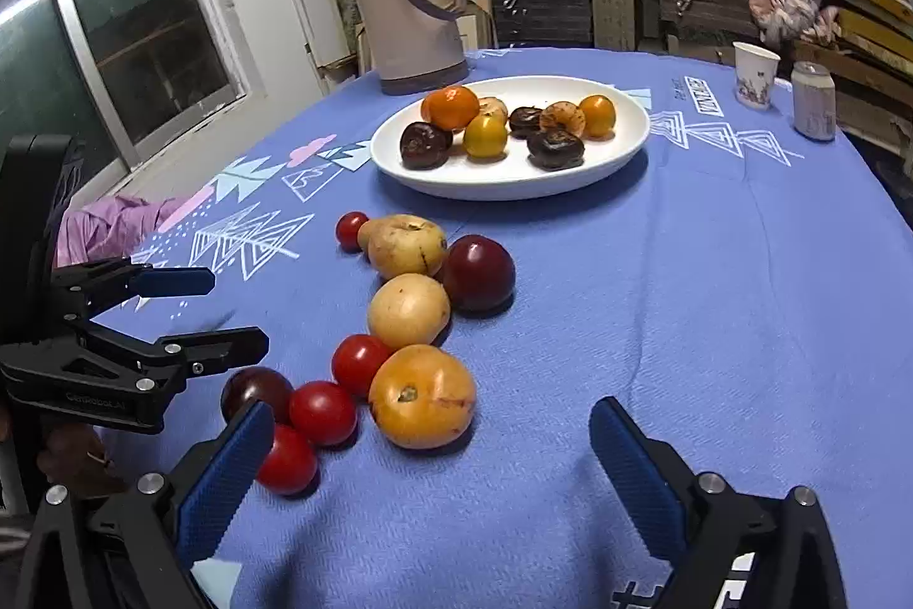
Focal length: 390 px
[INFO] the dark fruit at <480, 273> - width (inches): 1.5
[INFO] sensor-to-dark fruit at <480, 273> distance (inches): 7.6
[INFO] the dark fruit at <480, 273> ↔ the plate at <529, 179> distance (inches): 3.2
